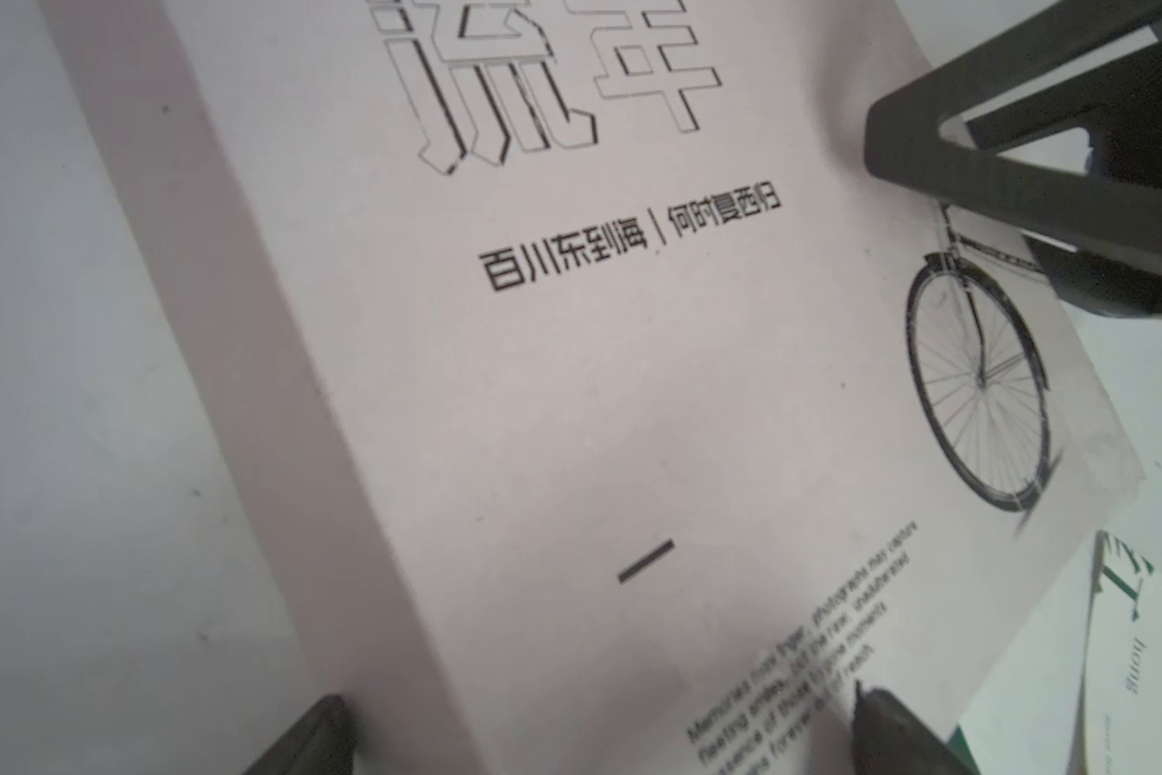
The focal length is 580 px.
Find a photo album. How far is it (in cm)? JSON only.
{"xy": [594, 409], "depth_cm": 9.6}
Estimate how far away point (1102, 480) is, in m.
0.153
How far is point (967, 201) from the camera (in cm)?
12.8
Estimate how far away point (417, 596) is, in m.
0.078
